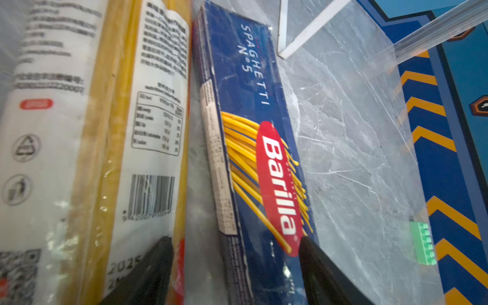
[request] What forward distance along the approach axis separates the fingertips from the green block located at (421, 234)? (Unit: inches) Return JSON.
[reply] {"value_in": 5}
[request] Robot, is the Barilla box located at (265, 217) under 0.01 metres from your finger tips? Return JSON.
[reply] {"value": false}
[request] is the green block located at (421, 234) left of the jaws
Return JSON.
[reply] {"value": false}
